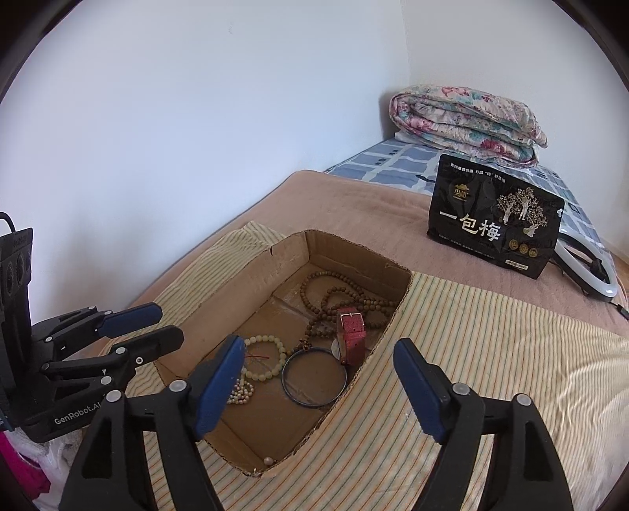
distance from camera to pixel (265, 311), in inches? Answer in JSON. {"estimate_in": 12.1}
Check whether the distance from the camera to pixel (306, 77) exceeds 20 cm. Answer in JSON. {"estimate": true}
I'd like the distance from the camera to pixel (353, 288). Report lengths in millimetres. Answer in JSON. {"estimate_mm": 316}
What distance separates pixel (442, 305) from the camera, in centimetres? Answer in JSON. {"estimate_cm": 28.7}
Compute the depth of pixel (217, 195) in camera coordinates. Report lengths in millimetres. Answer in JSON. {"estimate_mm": 465}
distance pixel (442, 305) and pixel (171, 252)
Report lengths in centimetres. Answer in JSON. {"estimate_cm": 48.2}
